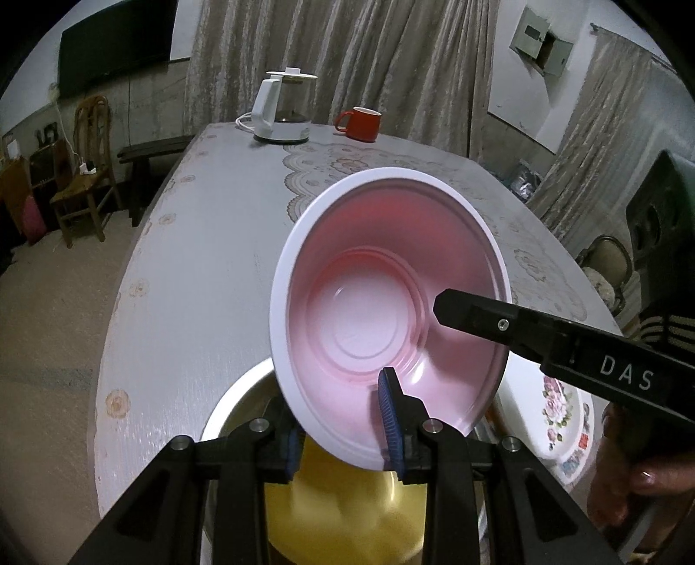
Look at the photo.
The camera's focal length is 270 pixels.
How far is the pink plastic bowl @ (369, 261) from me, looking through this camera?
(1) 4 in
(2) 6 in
(2)
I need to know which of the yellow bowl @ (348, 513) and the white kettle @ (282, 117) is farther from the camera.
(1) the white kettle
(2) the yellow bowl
(1)
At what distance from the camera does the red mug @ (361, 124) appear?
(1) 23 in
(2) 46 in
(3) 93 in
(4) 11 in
(1)
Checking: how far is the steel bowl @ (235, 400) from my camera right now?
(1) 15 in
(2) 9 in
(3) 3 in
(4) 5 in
(4)
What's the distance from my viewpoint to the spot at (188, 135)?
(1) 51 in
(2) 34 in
(1)
